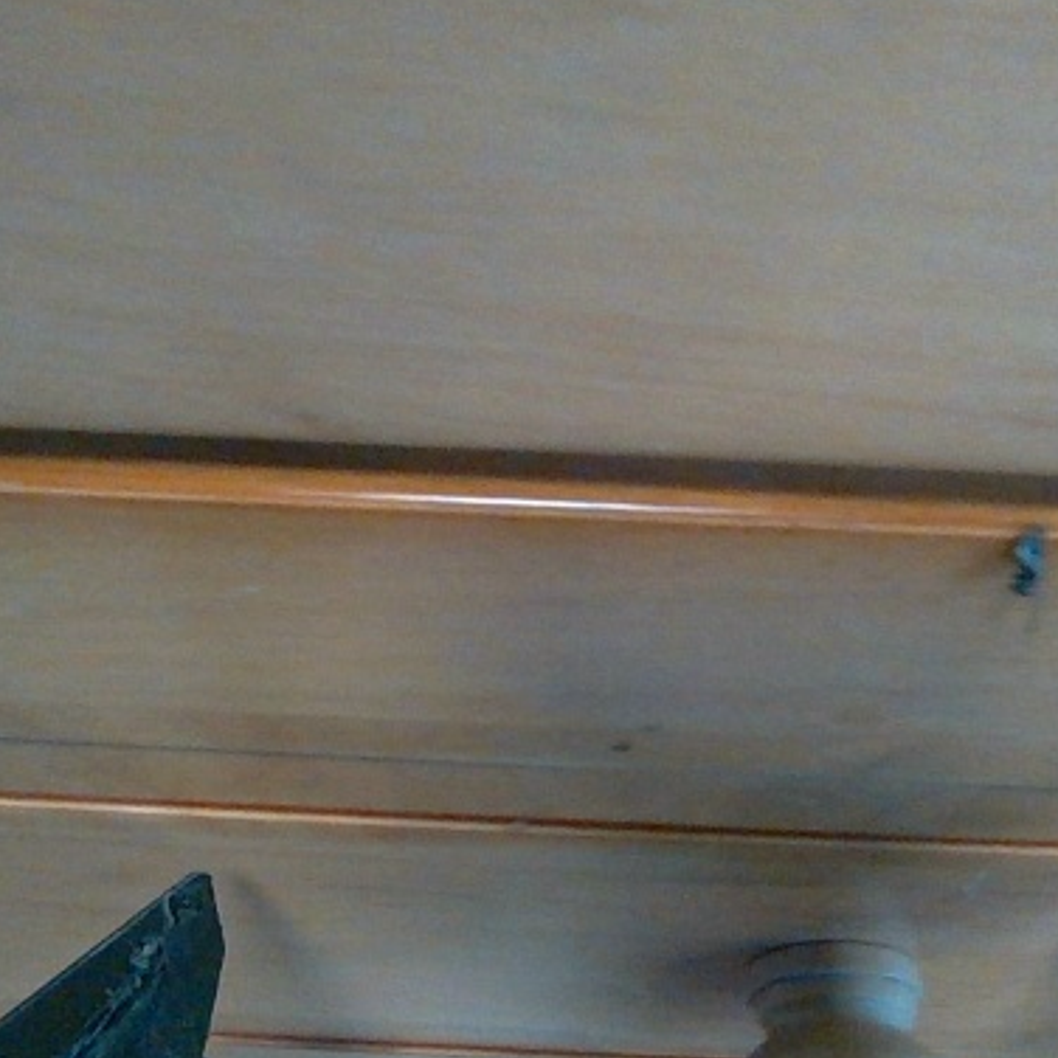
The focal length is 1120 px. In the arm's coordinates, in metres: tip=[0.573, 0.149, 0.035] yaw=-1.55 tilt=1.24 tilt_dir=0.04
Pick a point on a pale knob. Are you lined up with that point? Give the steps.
Pale knob: pixel (842, 1053)
Spot straight below the gripper: (653, 903)
Gap right in the image ≈ 0.018 m
Gap up in the image ≈ -0.007 m
Image right, in the arm's axes = (cos(yaw), sin(yaw)) = (cos(-1.55), sin(-1.55)) = (0.021, -1.000)
Image up, in the arm's axes = (-sin(yaw), cos(yaw)) = (1.000, 0.021)
Move = gap right × image right + gap up × image up = 0.018 × (0.021, -1.000) + (-0.007) × (1.000, 0.021) = (-0.007, -0.018) m
Goal = tip + move = (0.573, 0.149) + (-0.007, -0.018) = (0.566, 0.131) m
Length of the move = √((-0.007)² + (-0.018)²) = 0.019 m
Lined up (within 0.02 m)? 0.019 < 0.02, so yes
